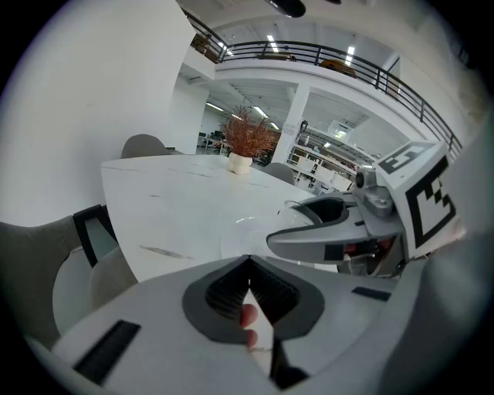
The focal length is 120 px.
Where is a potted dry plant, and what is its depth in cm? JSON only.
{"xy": [249, 139], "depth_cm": 40.7}
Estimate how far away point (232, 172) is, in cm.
50.0
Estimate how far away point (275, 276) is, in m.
0.069
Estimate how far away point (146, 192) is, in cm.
20.3
